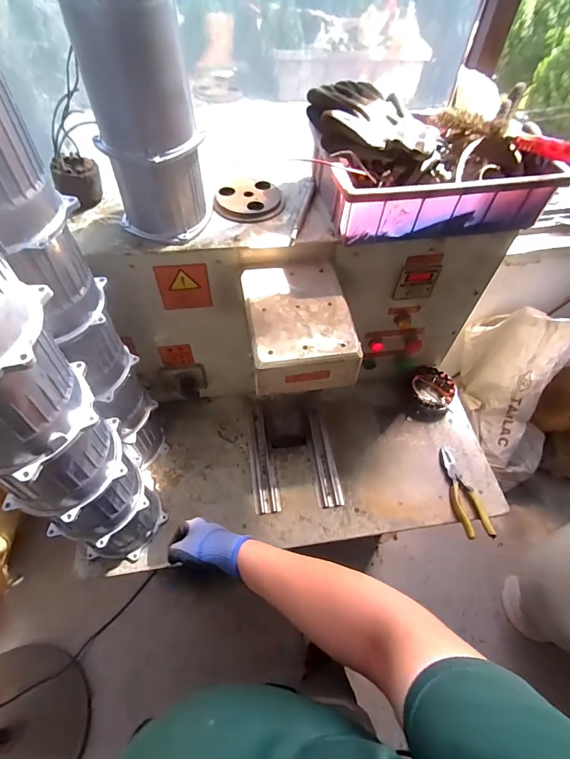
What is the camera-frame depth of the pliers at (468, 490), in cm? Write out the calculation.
Edges: (448, 448), (485, 532)
Actual size parallel to the image plane ≈ 19.1 cm
Size in pixels = √((485 - 448)² + (532 - 448)²) = 92 px
Focal length ≈ 400 px
Distance from the camera = focal length × actual size / size in pixels = 400 × 19.1 / 92 = 83.0 cm
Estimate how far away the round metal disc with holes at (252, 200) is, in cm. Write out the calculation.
Edges: (213, 200), (283, 200)
Actual size parallel to the image plane ≈ 12.0 cm
Size in pixels = 283 - 213 = 70 px
Distance from the camera = focal length × actual size / size in pixels = 400 × 12.0 / 70 = 68.6 cm
